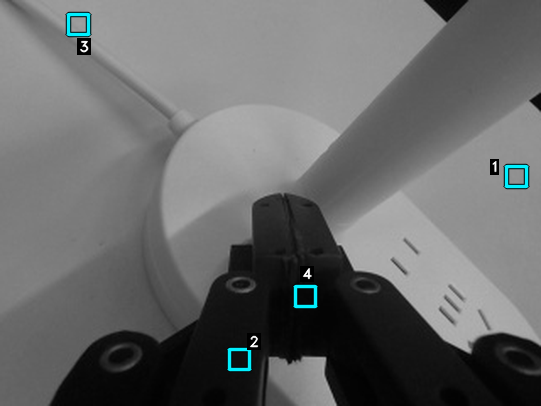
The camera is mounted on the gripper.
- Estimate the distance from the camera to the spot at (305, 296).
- 0.075 meters
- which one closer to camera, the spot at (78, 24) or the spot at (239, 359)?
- the spot at (239, 359)
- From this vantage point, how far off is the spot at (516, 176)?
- 0.281 meters
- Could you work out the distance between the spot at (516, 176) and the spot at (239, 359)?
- 0.297 meters
